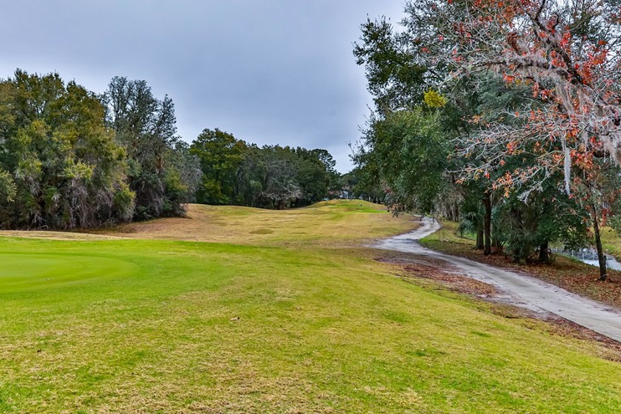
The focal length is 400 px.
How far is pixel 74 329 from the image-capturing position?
3.99 m

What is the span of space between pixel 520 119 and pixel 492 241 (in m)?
12.0

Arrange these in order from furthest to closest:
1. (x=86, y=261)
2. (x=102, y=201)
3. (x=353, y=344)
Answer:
(x=102, y=201) > (x=86, y=261) > (x=353, y=344)

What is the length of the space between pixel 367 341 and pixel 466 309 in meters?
4.27

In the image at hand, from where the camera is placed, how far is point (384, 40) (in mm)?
19658

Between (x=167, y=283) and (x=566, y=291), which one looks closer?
(x=167, y=283)

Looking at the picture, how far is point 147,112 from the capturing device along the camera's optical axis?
38.9 meters

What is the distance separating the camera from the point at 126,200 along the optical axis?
32.6m

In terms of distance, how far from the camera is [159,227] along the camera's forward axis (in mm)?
34784

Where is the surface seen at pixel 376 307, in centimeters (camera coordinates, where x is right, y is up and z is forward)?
(103, -163, 668)

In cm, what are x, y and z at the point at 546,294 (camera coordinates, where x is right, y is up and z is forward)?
(651, -244, 1192)

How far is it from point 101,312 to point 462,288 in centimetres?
982

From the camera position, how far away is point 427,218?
45.3 meters

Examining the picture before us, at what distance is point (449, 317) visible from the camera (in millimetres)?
6720

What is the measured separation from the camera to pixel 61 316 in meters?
4.40

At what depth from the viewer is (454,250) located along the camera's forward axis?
903 inches

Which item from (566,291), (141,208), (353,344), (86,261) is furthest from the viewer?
(141,208)

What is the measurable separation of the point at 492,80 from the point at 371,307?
1139 cm

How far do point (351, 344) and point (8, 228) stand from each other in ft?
106

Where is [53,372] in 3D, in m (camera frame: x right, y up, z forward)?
(-2.02, -1.29, 2.95)

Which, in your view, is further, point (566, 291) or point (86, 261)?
point (566, 291)

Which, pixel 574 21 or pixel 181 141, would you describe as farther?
pixel 181 141

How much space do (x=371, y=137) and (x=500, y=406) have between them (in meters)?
17.6
